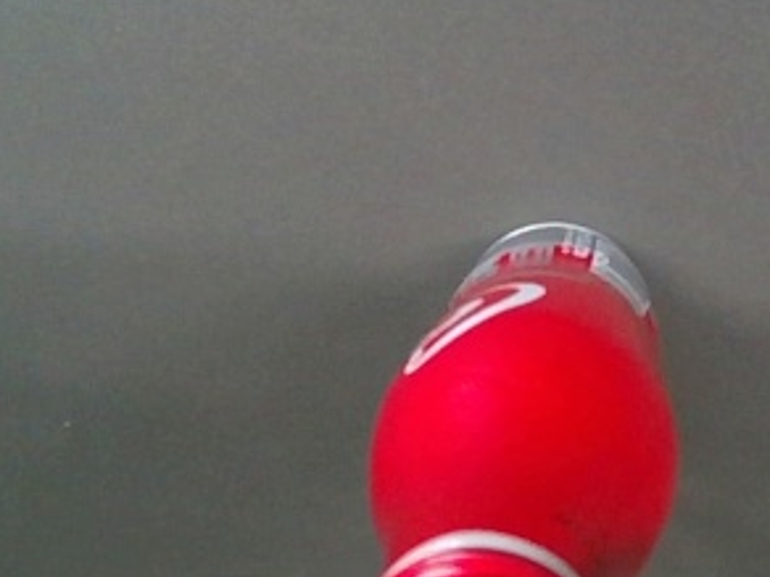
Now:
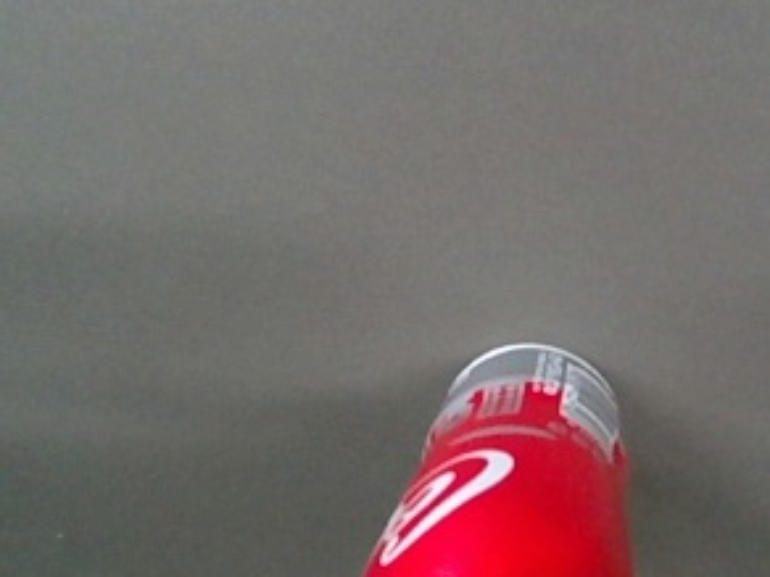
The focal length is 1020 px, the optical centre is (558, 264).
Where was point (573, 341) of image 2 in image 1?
[601, 223]
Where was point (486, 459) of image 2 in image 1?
[515, 289]
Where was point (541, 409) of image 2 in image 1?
[571, 264]
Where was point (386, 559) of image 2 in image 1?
[410, 369]
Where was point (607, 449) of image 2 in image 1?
[639, 310]
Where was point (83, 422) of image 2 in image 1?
[97, 306]
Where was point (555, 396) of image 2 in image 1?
[585, 258]
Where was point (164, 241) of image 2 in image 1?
[183, 115]
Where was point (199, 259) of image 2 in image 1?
[218, 135]
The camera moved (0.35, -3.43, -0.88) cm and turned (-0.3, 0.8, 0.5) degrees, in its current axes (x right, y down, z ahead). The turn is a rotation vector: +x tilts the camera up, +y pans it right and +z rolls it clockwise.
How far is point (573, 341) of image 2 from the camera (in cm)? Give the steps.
Same point in image 1: (601, 223)
Lens distortion: small
With the camera's turn undone = (601, 223) rotated by (0.3, -0.8, -0.5) degrees = (586, 217)
Parallax in y = 217 - 341 = -124 px
Pixels from centre = 217 - 264 = -47 px
Depth = (focal length · move down - pixels from centre · move ahead) / parallax = (1020 · (-3.43) - (-47) · (-0.88)) / (-124) = (-3498.6 - 41.36) / (-124) = -3539.96 / (-124) = 28.5 cm
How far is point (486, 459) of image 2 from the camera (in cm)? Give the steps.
Same point in image 1: (515, 289)
Lens distortion: small
With the camera's turn undone = (515, 289) rotated by (0.3, -0.8, -0.5) degrees = (501, 284)
Parallax in y = 284 - 459 = -175 px
Pixels from centre = 284 - 264 = 20 px
Depth = (focal length · move down - pixels from centre · move ahead) / parallax = (1020 · (-3.43) - 20 · (-0.88)) / (-175) = (-3498.6 - (-17.6)) / (-175) = -3481 / (-175) = 19.9 cm
